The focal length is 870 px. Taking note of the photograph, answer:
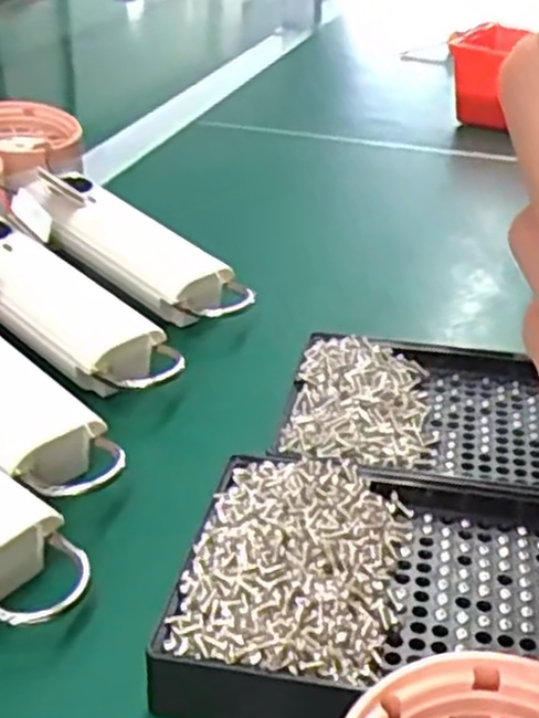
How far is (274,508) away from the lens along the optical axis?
0.25 m

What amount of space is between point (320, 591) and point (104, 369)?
0.15m

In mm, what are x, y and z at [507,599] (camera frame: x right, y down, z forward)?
(68, 69, 242)

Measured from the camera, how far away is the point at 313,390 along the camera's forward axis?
0.32 m

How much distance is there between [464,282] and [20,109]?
1.305 feet

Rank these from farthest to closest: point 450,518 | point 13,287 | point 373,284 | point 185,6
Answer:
point 185,6, point 373,284, point 13,287, point 450,518

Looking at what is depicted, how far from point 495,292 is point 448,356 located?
406mm

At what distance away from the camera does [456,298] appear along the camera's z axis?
0.75 meters

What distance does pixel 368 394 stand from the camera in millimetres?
316

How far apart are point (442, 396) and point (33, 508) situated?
0.16 meters

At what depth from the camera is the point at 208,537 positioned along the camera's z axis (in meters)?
0.25

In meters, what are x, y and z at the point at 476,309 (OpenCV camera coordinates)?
(0.178, -0.042, 0.746)

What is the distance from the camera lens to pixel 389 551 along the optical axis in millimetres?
256

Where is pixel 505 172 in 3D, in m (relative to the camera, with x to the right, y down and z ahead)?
(0.183, -0.144, 0.677)

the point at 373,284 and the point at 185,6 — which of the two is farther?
the point at 185,6

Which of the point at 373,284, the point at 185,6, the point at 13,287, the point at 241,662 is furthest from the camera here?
the point at 185,6

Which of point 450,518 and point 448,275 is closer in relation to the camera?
point 450,518

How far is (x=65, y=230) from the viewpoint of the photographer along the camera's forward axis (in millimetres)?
425

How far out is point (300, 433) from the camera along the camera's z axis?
296 mm

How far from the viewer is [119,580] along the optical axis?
10.46 inches

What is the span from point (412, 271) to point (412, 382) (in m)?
0.40

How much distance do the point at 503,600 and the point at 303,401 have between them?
107 mm

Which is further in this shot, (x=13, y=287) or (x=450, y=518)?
(x=13, y=287)
